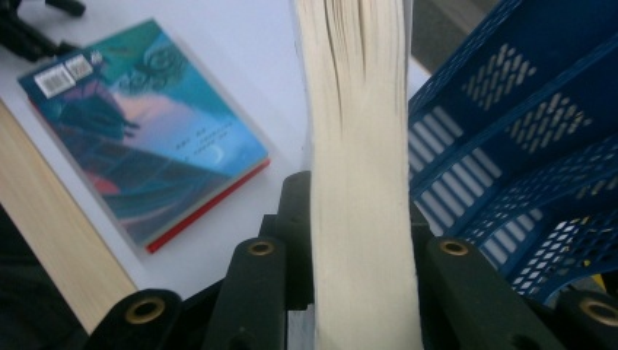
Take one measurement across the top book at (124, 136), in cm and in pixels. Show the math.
Physical size ≈ 17.0 cm
Edge pixels: (78, 172), (202, 77)
Size in the image = √((202 - 78)² + (172 - 77)²) = 156 px
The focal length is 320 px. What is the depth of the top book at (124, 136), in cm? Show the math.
Depth = focal length × physical size / size in the image = 320 × 17.0 / 156 = 34.9 cm
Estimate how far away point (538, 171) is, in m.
0.399
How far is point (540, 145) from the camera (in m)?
0.407
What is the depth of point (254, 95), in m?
0.444
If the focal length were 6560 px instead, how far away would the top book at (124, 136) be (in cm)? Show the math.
Depth = focal length × physical size / size in the image = 6560 × 17.0 / 156 = 714.9 cm
